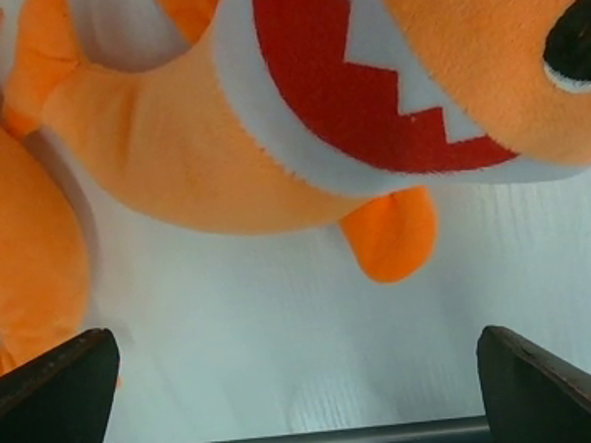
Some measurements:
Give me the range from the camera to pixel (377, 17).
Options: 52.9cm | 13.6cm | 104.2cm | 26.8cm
13.6cm
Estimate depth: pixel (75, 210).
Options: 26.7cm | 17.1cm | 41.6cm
26.7cm
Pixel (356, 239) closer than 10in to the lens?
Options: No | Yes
Yes
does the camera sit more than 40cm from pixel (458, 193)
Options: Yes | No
No
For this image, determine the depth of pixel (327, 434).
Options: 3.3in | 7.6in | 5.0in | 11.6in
11.6in
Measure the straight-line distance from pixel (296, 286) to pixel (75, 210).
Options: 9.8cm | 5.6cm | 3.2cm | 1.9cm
9.8cm
